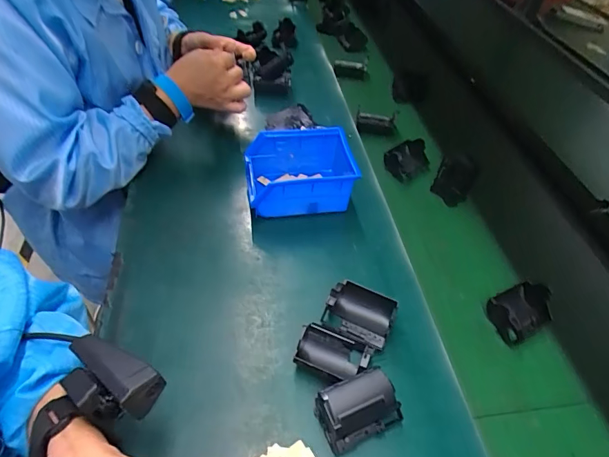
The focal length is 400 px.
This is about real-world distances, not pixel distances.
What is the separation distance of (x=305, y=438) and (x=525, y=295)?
30.1cm

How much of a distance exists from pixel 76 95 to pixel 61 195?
0.130 meters

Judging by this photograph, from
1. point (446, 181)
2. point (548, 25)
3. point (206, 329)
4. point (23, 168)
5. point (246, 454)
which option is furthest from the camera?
point (548, 25)

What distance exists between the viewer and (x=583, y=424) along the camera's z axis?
0.396 meters

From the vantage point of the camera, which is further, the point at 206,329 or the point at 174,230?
the point at 174,230

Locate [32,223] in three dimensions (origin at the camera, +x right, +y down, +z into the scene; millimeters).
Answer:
(-456, -9, 675)

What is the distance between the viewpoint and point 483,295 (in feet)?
1.601

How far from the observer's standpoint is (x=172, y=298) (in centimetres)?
45.4

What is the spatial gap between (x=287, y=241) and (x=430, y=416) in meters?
0.255

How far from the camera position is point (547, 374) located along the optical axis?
0.431 meters

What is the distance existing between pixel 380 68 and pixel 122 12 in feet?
1.594

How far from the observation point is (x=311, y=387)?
390 mm

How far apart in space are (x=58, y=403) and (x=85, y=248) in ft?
1.495

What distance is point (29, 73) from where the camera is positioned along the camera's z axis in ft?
1.468

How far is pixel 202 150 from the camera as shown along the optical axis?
67.9cm

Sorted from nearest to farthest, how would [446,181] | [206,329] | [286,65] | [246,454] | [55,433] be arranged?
[55,433], [246,454], [206,329], [446,181], [286,65]

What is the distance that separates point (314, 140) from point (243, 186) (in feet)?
0.408

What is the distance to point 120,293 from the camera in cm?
45.8

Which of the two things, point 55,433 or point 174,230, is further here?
point 174,230

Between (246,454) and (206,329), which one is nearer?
(246,454)

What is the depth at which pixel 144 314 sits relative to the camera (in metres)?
0.440

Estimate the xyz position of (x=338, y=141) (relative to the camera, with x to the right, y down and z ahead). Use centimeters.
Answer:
(4.9, -12.4, 57.6)

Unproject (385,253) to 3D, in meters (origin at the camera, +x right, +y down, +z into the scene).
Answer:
(0.103, 0.031, 0.513)
